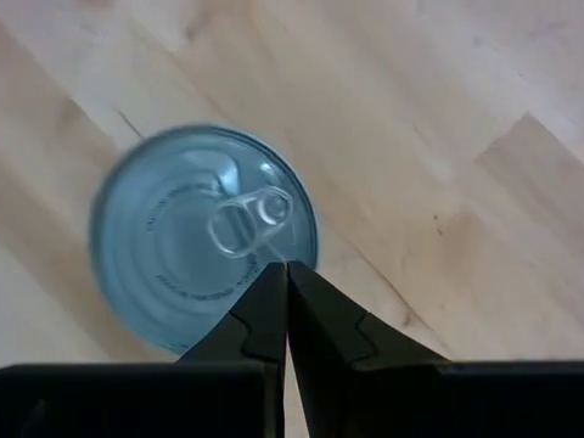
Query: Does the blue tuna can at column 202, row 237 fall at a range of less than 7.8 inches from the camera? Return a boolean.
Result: true
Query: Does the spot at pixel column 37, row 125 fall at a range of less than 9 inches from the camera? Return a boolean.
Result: true
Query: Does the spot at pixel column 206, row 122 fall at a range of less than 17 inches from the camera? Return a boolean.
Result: true
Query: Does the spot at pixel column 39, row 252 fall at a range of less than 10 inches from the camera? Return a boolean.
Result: true
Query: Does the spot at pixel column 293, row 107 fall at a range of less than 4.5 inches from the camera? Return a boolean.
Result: false
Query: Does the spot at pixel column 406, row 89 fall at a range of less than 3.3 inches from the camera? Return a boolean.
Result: false
